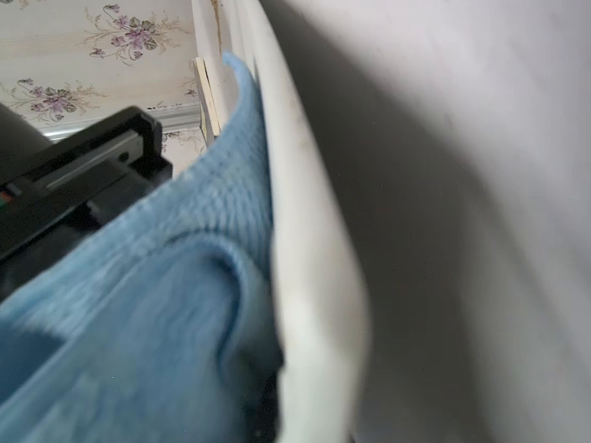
Question: How far is the point at <160, 102> from me, looking through this camera?
a: 149.3 cm
b: 79.8 cm
Answer: b: 79.8 cm

Question: is the point at <407, 29> further away than 10 cm from cam
a: No
b: Yes
Answer: a: No

Question: Let me know the depth of the point at <130, 130>.
a: 44.8 cm
b: 12.9 cm
c: 24.0 cm
Answer: b: 12.9 cm

Question: Report the point-to-point distance between the point at <160, 102> and the point at <407, 29>.
a: 83.7 cm
b: 49.3 cm
Answer: a: 83.7 cm

Question: How much further away from here is the point at <140, 136> than the point at <199, 163>?
a: 6.7 cm
b: 4.4 cm
c: 2.9 cm
d: 10.2 cm
Answer: a: 6.7 cm

